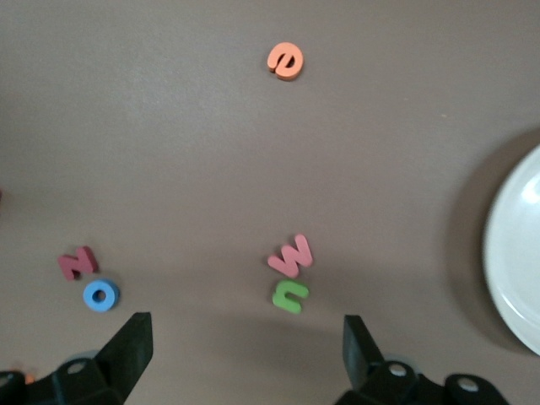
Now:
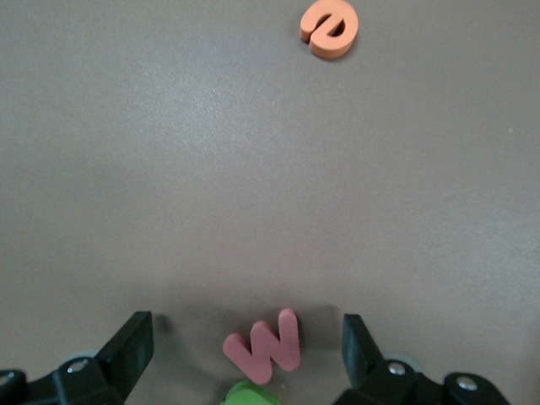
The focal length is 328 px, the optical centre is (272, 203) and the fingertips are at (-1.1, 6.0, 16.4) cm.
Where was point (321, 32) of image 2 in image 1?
[281, 66]
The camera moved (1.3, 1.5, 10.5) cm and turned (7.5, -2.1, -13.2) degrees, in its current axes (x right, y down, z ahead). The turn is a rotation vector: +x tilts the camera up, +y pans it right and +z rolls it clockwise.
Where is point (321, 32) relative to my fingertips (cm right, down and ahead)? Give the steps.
Same point in image 1: (281, 66)
Lens distortion: small
Without the rotation = (281, 66) rotated by (-7.5, 2.1, 13.2) degrees = (317, 120)
Disparity in y = 120 - 32 = 88 px
Pixels from centre = 120 - 203 = -83 px
Depth = (focal length * move down - pixels from centre * move ahead) / disparity = (328 * 1.5 - (-83) * 10.5) / 88 = (492 - (-871.5)) / 88 = 1363.5 / 88 = 15.5 cm
Right of the camera = (x - centre x) * depth / focal length = (321 - 272) * 15.5 / 328 = 2.3 cm
Down from the camera = (y - centre y) * depth / focal length = (32 - 203) * 15.5 / 328 = -8.1 cm
From the fingertips = (right, down, depth) - fingertips = (2.3, -8.1, 15.5) - (-1.1, 6.0, 16.4) = (3.4, -14.1, -0.9) cm
Between the fingers? no
